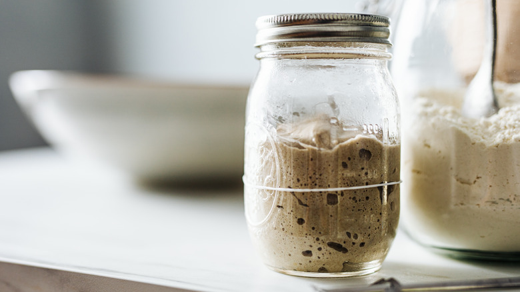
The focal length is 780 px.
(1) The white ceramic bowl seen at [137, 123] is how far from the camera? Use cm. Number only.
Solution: 61.2
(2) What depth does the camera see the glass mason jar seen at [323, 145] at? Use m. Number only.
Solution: 0.385
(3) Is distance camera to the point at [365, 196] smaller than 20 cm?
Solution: no
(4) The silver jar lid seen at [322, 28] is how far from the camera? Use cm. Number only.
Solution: 38.4
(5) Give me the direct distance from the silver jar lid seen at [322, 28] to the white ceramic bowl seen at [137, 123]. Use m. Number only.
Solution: 0.264
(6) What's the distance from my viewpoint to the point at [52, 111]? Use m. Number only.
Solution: 0.622
